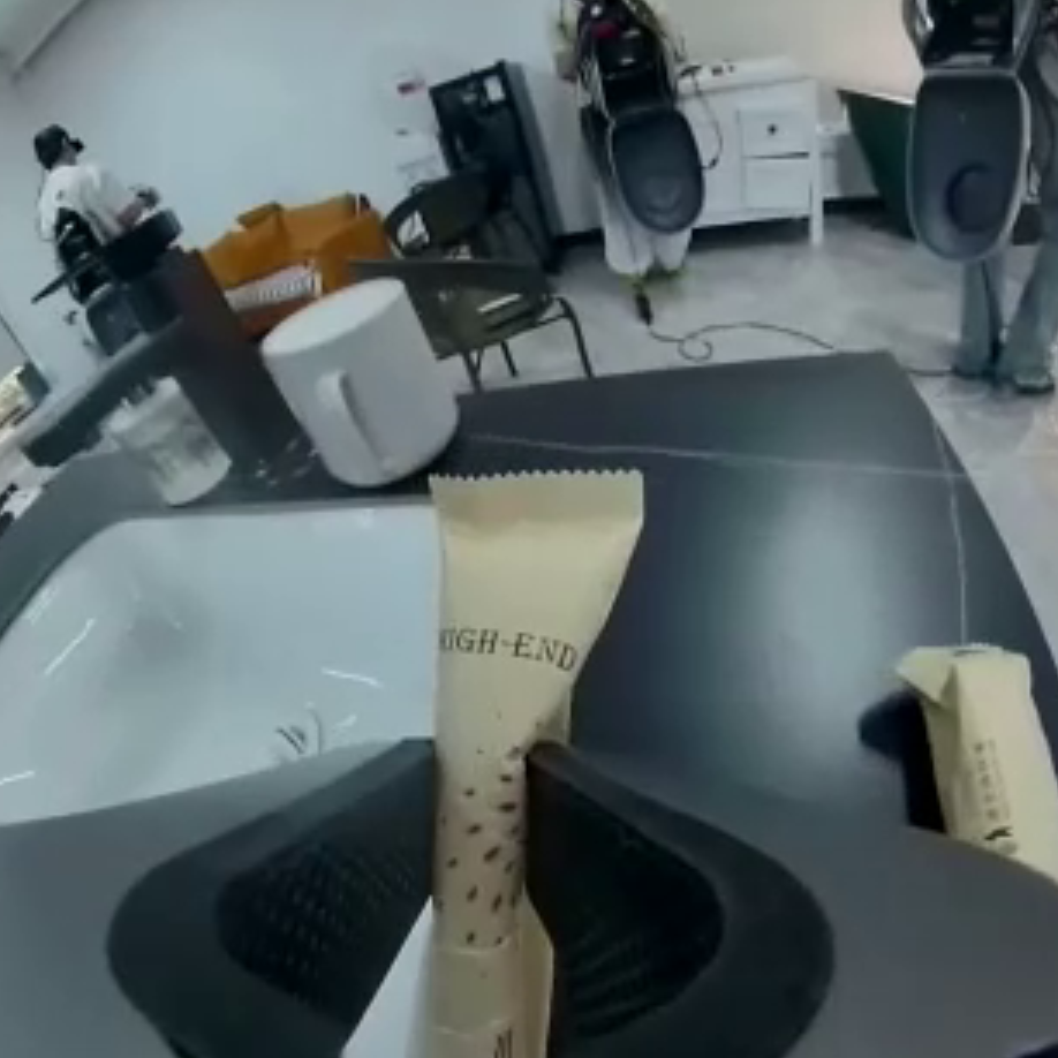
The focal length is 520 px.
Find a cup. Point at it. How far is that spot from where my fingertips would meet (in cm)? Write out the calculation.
Where the fingertips would meet: at (463, 732), depth ≈ 10.7 cm
Cup: at (357, 371), depth ≈ 24.7 cm
Ahead = object depth - fingertip depth = 24.7 - 10.7 = 14.0 cm
Right of the fingertips ≈ -6.0 cm
Down from the fingertips ≈ -10.9 cm
Distance = sqrt(ahead^2 + right^2 + down^2) = sqrt(14.0^2 + (-6.0)^2 + (-10.9)^2) = 18.7 cm
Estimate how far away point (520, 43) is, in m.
2.119
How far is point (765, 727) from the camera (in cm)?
15.2
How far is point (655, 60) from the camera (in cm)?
146.1
